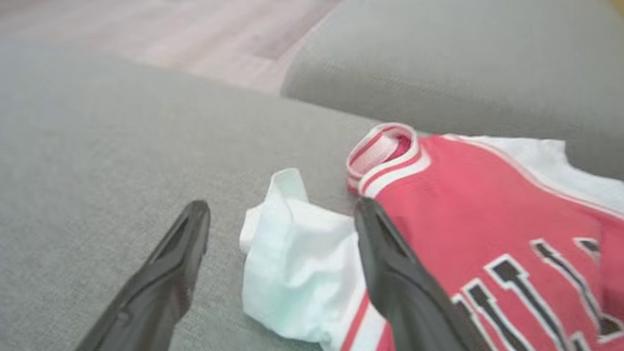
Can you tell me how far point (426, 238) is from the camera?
0.161m

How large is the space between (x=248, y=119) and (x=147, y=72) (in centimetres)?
14.6

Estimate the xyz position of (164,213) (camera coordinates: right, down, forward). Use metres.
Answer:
(-0.090, 0.023, 0.212)

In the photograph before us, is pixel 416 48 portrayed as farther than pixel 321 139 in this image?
Yes

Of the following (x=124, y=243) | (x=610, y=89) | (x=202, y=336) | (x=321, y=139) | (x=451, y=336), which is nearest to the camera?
(x=451, y=336)

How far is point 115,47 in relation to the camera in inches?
47.62

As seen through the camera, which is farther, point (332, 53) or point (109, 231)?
point (332, 53)

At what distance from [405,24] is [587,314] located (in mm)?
490

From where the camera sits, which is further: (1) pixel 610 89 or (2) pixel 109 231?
(1) pixel 610 89

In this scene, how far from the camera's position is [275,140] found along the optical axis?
285mm

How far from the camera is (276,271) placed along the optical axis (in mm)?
162

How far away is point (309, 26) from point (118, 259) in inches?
57.80

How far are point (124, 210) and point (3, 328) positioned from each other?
83 millimetres

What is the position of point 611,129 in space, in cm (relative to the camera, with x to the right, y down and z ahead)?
(34.9, -5.4, 44.6)

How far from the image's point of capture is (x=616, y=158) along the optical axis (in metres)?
0.446

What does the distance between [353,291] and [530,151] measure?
234mm

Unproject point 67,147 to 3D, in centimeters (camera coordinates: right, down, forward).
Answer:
(-18.1, -2.1, 25.0)

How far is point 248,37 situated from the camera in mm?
1356

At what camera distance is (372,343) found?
15.2 cm

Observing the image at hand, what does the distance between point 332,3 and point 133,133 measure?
1676 mm

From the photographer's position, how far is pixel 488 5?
0.632 meters

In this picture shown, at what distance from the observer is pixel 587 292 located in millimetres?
162

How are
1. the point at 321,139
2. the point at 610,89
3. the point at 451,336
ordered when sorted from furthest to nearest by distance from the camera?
the point at 610,89, the point at 321,139, the point at 451,336
